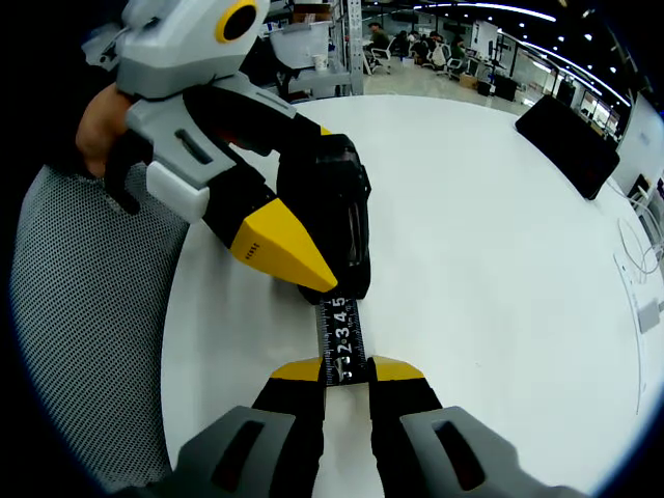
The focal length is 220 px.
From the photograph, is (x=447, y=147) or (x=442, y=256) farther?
(x=447, y=147)

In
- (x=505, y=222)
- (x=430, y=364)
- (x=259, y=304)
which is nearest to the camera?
(x=430, y=364)

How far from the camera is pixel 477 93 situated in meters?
2.642

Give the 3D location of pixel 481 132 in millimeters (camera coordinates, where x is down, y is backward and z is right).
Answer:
(-210, -274, 240)

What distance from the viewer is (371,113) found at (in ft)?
0.993

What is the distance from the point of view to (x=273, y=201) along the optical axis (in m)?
0.091

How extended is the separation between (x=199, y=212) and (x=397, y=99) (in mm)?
434

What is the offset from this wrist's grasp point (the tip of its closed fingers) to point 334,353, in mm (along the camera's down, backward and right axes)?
(-7, 11, -7)

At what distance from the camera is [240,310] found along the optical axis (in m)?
0.144

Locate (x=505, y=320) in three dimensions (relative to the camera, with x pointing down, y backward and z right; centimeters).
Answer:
(4.7, -12.2, 12.1)

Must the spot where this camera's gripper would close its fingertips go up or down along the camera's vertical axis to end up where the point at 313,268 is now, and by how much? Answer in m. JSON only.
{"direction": "up", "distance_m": 0.056}

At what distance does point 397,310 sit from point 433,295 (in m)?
0.028

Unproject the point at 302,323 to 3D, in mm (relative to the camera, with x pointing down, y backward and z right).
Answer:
(44, -137, -25)

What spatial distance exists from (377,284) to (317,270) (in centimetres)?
6.2

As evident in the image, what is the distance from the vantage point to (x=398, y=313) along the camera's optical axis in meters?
0.136

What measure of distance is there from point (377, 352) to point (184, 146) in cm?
15.4

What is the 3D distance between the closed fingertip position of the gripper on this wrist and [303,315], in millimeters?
39

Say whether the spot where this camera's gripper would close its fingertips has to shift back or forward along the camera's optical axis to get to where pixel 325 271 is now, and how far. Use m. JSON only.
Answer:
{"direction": "back", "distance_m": 0.025}

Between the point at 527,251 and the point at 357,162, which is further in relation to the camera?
the point at 527,251

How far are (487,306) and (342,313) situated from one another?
0.104 m

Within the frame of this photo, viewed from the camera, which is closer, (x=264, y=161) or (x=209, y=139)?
(x=209, y=139)

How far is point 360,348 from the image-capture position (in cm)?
11.7

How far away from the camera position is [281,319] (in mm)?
140

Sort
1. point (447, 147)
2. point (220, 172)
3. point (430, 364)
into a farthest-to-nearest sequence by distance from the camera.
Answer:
point (447, 147) → point (430, 364) → point (220, 172)

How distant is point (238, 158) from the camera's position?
90 mm

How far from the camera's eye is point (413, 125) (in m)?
0.276

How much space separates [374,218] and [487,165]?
0.184 metres
